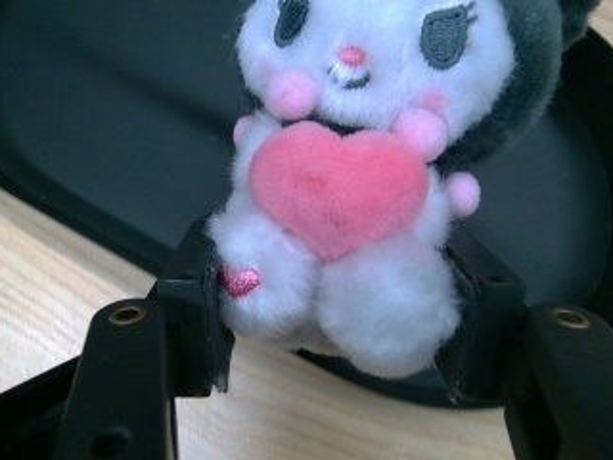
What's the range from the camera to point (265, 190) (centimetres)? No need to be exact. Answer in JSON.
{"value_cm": 7}

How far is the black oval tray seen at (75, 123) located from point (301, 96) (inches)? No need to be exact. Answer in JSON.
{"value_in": 6}

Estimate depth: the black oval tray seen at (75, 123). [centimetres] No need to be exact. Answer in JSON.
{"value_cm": 18}

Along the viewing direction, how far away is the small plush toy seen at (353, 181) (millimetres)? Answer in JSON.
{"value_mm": 66}

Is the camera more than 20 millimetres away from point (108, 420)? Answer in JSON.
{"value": true}

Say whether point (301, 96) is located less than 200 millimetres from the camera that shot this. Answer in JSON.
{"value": true}

